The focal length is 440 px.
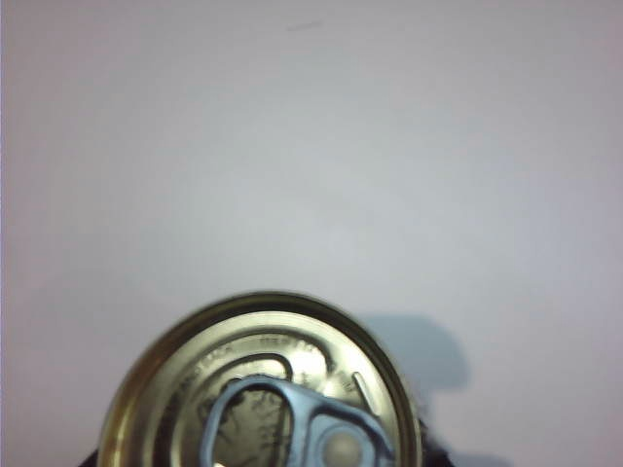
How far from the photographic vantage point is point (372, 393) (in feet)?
0.260

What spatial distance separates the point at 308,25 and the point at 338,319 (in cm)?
23.8

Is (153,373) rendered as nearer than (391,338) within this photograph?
Yes

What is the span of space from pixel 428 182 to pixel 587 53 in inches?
5.00

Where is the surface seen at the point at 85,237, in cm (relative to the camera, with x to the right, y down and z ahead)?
(-11.5, 0.3, 22.0)

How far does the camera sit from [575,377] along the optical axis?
0.177 meters

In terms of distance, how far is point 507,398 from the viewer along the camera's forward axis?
0.175 m

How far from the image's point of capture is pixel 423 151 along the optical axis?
0.229 meters

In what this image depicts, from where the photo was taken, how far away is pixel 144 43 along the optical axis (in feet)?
0.912

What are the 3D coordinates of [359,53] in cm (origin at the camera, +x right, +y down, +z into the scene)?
(2.5, -10.5, 26.2)

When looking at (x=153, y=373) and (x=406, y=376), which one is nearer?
(x=153, y=373)

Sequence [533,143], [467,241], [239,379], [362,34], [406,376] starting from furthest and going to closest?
[362,34] > [533,143] > [467,241] > [406,376] > [239,379]

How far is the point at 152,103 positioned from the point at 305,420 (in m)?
0.229

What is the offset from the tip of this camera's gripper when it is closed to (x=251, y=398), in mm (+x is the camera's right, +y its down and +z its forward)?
(-3, -8, -17)

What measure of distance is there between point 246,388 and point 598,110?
0.788 ft

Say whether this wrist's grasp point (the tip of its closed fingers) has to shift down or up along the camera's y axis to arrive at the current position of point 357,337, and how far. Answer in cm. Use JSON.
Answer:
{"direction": "up", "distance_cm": 1.7}

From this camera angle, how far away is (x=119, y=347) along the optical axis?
0.195 m

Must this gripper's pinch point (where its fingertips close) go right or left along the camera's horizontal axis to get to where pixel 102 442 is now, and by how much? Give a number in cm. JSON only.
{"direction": "left", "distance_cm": 2.9}

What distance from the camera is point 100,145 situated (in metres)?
0.245

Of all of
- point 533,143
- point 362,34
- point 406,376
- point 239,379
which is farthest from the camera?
point 362,34

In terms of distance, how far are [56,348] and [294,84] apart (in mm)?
180

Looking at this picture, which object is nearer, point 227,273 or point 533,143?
point 227,273

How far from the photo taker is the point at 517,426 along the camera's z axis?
171mm

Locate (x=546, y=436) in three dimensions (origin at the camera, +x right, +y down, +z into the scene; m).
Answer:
(0.087, 0.078, 0.169)

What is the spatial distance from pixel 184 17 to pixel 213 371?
26.9 cm

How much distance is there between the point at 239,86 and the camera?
0.257m

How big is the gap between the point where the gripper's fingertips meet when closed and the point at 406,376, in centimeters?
10.0
